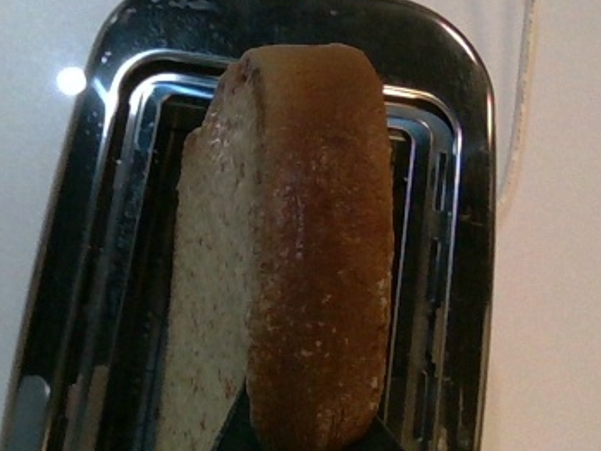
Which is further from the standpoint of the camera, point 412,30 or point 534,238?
point 534,238

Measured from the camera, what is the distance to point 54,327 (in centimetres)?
21.9

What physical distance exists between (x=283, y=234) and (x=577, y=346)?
405 millimetres

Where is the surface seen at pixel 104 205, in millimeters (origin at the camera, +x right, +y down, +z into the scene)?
(-68, -7, 231)

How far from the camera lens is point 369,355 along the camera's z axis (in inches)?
3.17

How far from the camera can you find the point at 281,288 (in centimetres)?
8.0

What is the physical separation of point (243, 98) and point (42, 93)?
1.195ft

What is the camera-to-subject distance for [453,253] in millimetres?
241

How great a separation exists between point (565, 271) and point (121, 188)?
12.52 inches

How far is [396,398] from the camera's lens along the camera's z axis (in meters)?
0.230

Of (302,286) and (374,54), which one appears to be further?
(374,54)

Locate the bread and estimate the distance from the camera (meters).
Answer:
(309, 279), 0.080 meters

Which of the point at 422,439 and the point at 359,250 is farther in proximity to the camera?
the point at 422,439

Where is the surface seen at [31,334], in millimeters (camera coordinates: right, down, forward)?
(-88, 36, 218)

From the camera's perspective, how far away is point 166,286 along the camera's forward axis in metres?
0.235

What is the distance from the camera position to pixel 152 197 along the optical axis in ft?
0.786

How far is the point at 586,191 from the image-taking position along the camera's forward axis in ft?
1.524
